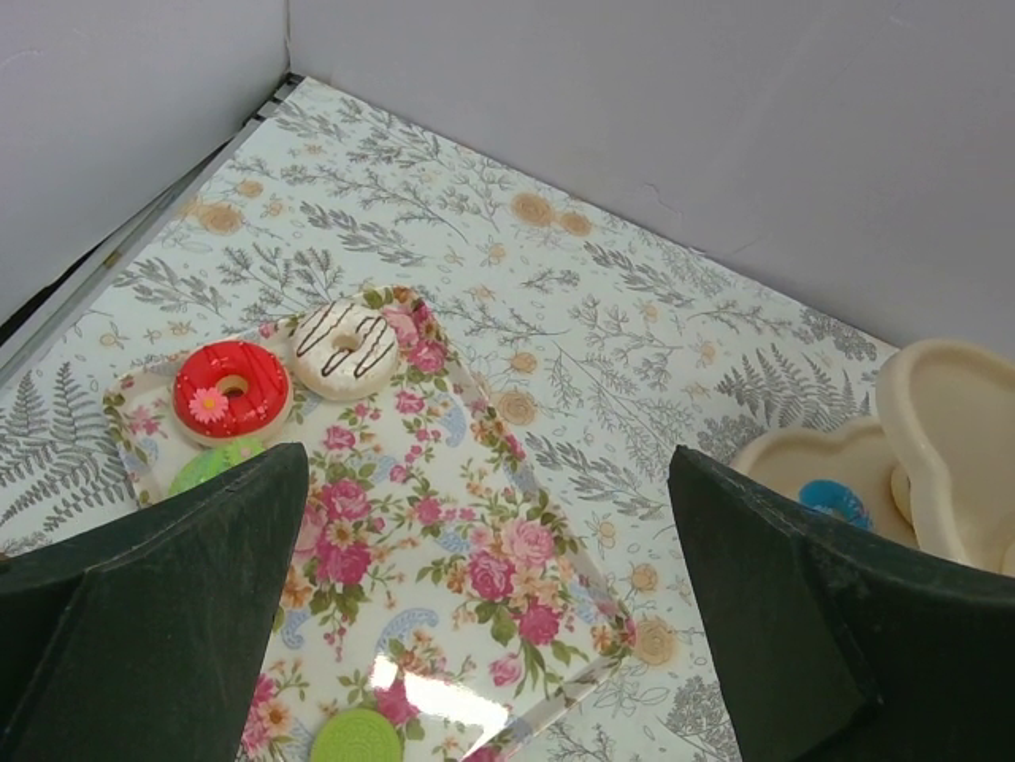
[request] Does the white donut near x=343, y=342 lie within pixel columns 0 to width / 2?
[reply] yes
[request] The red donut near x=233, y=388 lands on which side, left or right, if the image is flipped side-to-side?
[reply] right
